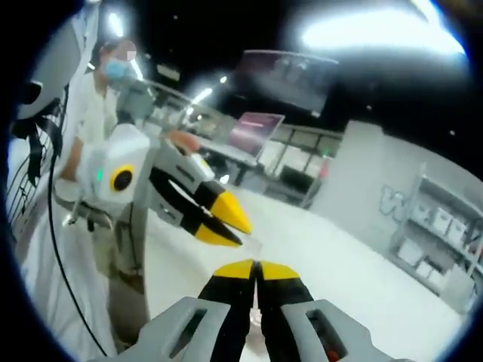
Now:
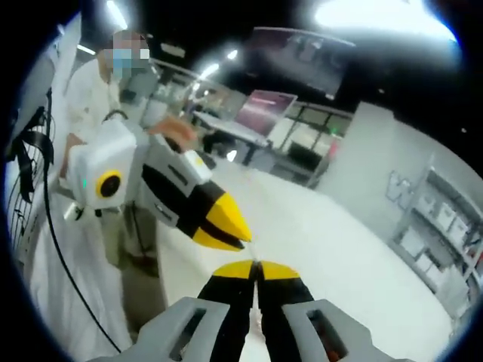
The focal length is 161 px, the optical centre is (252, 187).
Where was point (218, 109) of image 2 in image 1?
[211, 134]
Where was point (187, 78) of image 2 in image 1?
[181, 101]
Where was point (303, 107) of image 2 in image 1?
[293, 130]
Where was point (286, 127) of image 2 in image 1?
[277, 152]
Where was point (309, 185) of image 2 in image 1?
[302, 206]
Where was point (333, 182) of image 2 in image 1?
[326, 202]
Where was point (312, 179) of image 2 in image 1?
[305, 200]
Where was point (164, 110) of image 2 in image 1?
[158, 132]
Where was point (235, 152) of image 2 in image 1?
[227, 176]
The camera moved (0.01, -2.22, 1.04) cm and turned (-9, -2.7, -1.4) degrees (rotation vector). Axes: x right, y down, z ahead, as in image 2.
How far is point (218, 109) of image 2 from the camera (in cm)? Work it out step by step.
Same point in image 1: (211, 134)
Lens distortion: too large to triangulate
Depth ~ 416.7 cm
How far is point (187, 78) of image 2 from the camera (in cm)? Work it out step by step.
Same point in image 1: (181, 101)
Lens distortion: too large to triangulate
Depth ~ 342.8 cm
